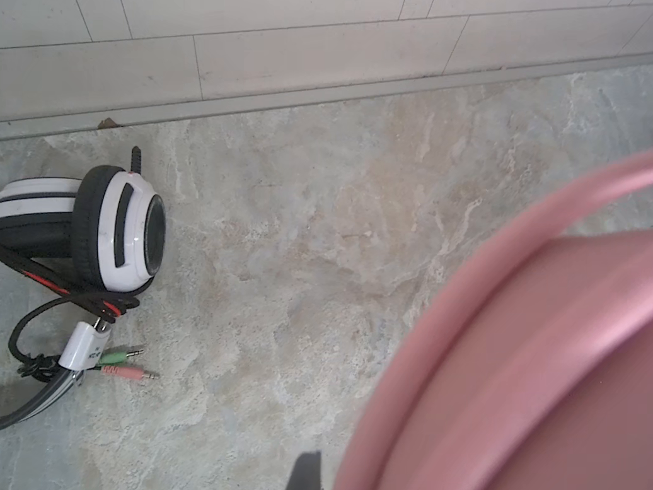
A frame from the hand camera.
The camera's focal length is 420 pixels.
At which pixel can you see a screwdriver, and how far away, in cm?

I don't see the screwdriver anywhere in the frame.

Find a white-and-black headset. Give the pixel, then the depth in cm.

120,227, 32.7 cm

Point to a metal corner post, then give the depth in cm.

I can't answer that: there isn't a metal corner post in the photo.

